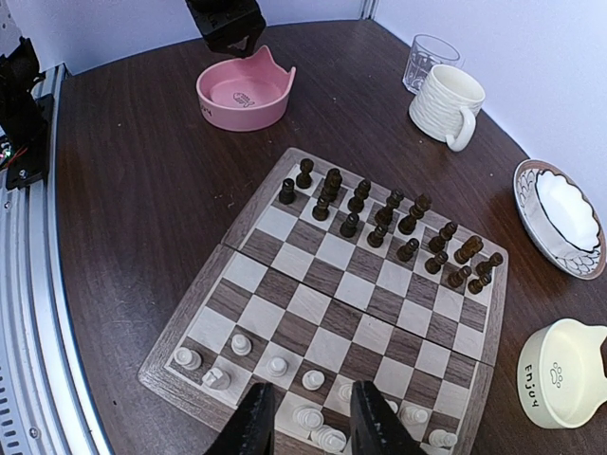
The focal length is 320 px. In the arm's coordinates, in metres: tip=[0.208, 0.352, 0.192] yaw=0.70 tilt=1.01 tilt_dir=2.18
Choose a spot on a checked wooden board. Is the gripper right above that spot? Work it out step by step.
Checked wooden board: pixel (323, 300)
Going straight down, the gripper lands at: (284, 407)
Offset right in the picture ≈ 0.032 m
Offset up in the picture ≈ 0.091 m
Picture right, in the arm's axes = (cos(yaw), sin(yaw)) = (cos(0.70), sin(0.70)) = (0.765, 0.644)
Picture up, in the arm's axes = (-sin(yaw), cos(yaw)) = (-0.644, 0.765)
Move = offset right × picture right + offset up × picture up = 0.032 × (0.765, 0.644) + 0.091 × (-0.644, 0.765) = (-0.034, 0.090) m
Goal = tip + move = (0.208, 0.352) + (-0.034, 0.090) = (0.174, 0.442) m
Distance to move = √((-0.034)² + 0.090²) = 0.096 m
Lined up (within 0.02 m)? 0.096 ≥ 0.02, so no
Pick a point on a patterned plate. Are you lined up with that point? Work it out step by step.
Patterned plate: pixel (576, 267)
Going straight down, the gripper lands at: (284, 407)
Offset right in the picture ≈ 0.372 m
Offset up in the picture ≈ 0.122 m
Picture right, in the arm's axes = (cos(yaw), sin(yaw)) = (cos(0.70), sin(0.70)) = (0.765, 0.644)
Picture up, in the arm's axes = (-sin(yaw), cos(yaw)) = (-0.644, 0.765)
Move = offset right × picture right + offset up × picture up = 0.372 × (0.765, 0.644) + 0.122 × (-0.644, 0.765) = (0.206, 0.333) m
Goal = tip + move = (0.208, 0.352) + (0.206, 0.333) = (0.414, 0.685) m
Distance to move = √(0.206² + 0.333²) = 0.392 m
Lined up (within 0.02 m)? 0.392 ≥ 0.02, so no
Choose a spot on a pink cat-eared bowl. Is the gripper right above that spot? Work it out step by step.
Pink cat-eared bowl: pixel (243, 92)
Going straight down, the gripper lands at: (284, 407)
Offset right in the picture ≈ -0.072 m
Offset up in the picture ≈ 0.388 m
Picture right, in the arm's axes = (cos(yaw), sin(yaw)) = (cos(0.70), sin(0.70)) = (0.765, 0.644)
Picture up, in the arm's axes = (-sin(yaw), cos(yaw)) = (-0.644, 0.765)
Move = offset right × picture right + offset up × picture up = -0.072 × (0.765, 0.644) + 0.388 × (-0.644, 0.765) = (-0.305, 0.250) m
Goal = tip + move = (0.208, 0.352) + (-0.305, 0.250) = (-0.097, 0.602) m
Distance to move = √((-0.305)² + 0.250²) = 0.394 m
Lined up (within 0.02 m)? 0.394 ≥ 0.02, so no
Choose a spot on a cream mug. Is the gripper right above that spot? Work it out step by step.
Cream mug: pixel (448, 103)
Going straight down, the gripper lands at: (284, 407)
Offset right in the picture ≈ 0.208 m
Offset up in the picture ≈ 0.351 m
Picture right, in the arm's axes = (cos(yaw), sin(yaw)) = (cos(0.70), sin(0.70)) = (0.765, 0.644)
Picture up, in the arm's axes = (-sin(yaw), cos(yaw)) = (-0.644, 0.765)
Move = offset right × picture right + offset up × picture up = 0.208 × (0.765, 0.644) + 0.351 × (-0.644, 0.765) = (-0.067, 0.402) m
Goal = tip + move = (0.208, 0.352) + (-0.067, 0.402) = (0.141, 0.754) m
Distance to move = √((-0.067)² + 0.402²) = 0.408 m
Lined up (within 0.02 m)? 0.408 ≥ 0.02, so no
